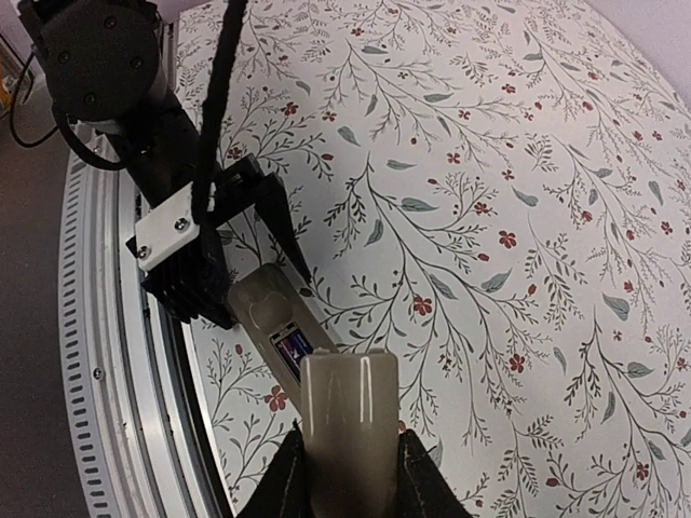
### How far away from the viewer does point (404, 398) sit? Round it. Tell me briefly.
Its depth is about 25 cm.

### How far away from the viewer does point (97, 29) sit? Round it. Tell me briefly.
Its depth is about 12 cm.

### How far away from the viewer does point (200, 332) sit? Round it. Tell me briefly.
Its depth is about 28 cm.

